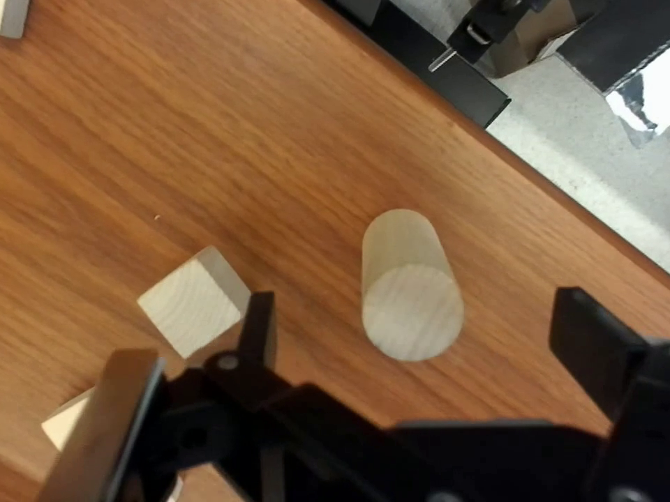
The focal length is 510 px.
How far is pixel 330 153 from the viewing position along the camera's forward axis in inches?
8.93

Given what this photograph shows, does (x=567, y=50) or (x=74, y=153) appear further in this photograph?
(x=567, y=50)

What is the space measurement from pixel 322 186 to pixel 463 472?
162 millimetres

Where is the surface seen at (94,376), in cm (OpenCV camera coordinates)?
(-11.5, 6.0, 24.4)

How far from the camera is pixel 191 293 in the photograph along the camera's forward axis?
0.207 metres

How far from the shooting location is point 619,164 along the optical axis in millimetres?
917

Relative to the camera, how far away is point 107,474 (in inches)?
3.20

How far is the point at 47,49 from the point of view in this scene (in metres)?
0.216

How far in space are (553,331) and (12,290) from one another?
230 millimetres

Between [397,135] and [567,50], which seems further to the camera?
[567,50]

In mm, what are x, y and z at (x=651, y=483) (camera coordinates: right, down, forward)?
(45, 33, 74)

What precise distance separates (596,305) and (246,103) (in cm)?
15.7

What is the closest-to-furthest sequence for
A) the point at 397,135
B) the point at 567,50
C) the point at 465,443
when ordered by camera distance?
the point at 465,443, the point at 397,135, the point at 567,50

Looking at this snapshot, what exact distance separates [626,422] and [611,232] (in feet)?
0.592

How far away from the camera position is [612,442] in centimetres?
8.3

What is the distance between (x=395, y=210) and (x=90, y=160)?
13.7cm

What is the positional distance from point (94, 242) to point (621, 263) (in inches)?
9.68

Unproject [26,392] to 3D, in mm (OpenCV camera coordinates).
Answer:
(-148, 68, 245)

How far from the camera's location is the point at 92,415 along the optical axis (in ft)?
0.311

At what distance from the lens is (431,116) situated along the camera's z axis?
0.226 metres

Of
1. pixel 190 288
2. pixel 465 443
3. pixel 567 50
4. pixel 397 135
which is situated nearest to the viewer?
pixel 465 443

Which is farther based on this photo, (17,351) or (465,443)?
(17,351)

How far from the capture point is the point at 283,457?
9.5 cm
